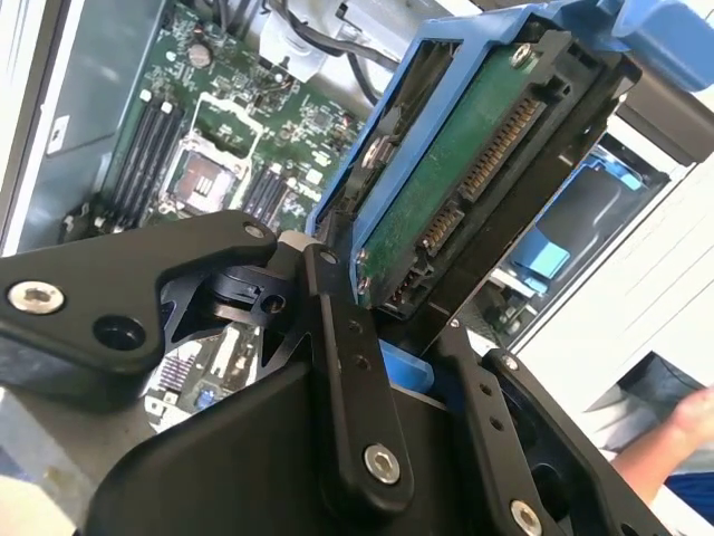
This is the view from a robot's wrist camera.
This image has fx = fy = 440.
[request] Depth estimate for the disk located at (463, 190), please. Measure in millimeters.
[reply] About 98mm.
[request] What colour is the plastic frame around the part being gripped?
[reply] The frame is blue.
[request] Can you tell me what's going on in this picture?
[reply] A black robotic gripper is holding a hard drive in a plastic caddy above an opened computer case, with part of a person's arm visible off to the side.
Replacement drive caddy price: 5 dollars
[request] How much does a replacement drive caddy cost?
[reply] 5 dollars
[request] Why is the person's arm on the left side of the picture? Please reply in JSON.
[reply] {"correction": "The person's arm is on the right side of the picture, not the left."}
